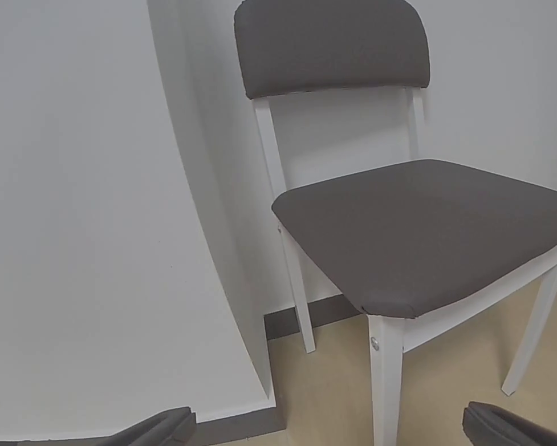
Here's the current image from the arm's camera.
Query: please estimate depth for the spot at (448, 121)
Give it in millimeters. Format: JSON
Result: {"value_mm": 649}
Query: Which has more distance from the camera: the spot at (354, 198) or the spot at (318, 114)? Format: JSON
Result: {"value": "spot at (318, 114)"}
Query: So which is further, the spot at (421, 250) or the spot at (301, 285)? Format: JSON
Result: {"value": "spot at (301, 285)"}
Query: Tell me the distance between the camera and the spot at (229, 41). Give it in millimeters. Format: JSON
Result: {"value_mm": 539}
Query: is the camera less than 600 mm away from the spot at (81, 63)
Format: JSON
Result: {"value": true}
